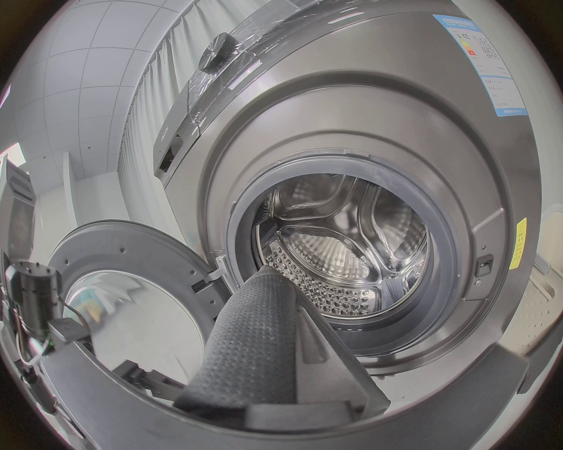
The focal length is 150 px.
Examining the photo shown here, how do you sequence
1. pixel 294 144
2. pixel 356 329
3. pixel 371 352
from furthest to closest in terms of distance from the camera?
1. pixel 356 329
2. pixel 371 352
3. pixel 294 144

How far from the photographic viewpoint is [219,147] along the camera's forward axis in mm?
180

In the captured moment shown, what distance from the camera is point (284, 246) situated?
0.55m

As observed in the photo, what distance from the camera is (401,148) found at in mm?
97

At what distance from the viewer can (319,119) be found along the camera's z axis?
11.9cm

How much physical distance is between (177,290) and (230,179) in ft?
0.70

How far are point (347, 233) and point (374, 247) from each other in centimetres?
9.2

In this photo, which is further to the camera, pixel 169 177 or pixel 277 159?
pixel 169 177

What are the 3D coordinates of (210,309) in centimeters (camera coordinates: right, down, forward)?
(-13.4, 16.0, 24.8)

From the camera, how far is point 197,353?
0.22 metres

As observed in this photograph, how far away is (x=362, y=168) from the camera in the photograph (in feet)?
0.38

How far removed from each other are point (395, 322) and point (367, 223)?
267mm

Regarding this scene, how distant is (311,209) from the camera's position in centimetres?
46.6

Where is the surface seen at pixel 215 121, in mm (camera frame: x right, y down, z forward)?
(-85, -132, 161)

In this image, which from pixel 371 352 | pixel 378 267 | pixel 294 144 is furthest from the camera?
pixel 378 267

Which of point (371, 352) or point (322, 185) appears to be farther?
point (322, 185)

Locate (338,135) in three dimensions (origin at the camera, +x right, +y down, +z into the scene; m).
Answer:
(0.050, -0.079, 0.119)

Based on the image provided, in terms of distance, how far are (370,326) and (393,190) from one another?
0.25 meters

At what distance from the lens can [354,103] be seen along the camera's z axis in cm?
9.9

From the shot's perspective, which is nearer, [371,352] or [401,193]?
[401,193]

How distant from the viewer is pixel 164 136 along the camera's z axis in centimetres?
23.0

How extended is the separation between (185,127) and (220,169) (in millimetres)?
98

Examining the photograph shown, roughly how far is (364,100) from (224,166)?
178mm
